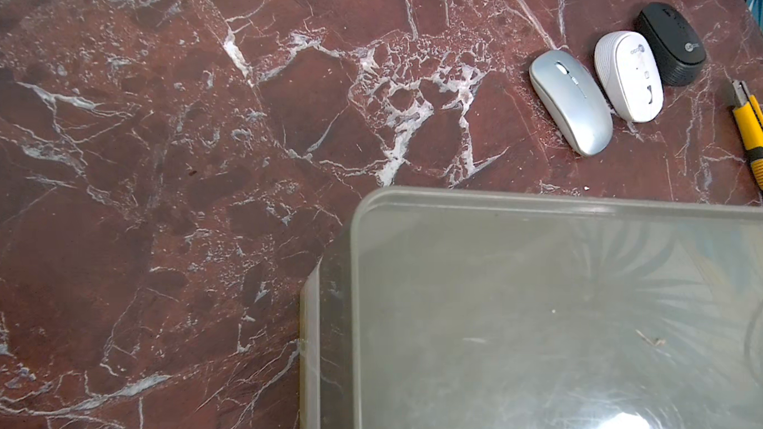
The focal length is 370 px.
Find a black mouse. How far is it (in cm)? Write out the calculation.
Pixel: (672, 44)
Opposite edges: (651, 3), (693, 82)
Size in pixels = sqrt((693 - 651)**2 + (82 - 3)**2) = 89 px
True size ~ 9.9 cm
Distance from the camera = focal length * true size / size in pixels = 370 * 9.9 / 89 = 41.2 cm
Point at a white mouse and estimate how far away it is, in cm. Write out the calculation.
Pixel: (628, 76)
Opposite edges: (612, 32), (647, 121)
Size in pixels = sqrt((647 - 612)**2 + (121 - 32)**2) = 96 px
True size ~ 9.7 cm
Distance from the camera = focal length * true size / size in pixels = 370 * 9.7 / 96 = 37.4 cm
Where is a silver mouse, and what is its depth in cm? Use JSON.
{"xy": [572, 101], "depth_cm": 37.5}
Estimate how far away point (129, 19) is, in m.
0.315
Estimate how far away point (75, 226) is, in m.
0.283
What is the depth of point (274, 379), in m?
0.297
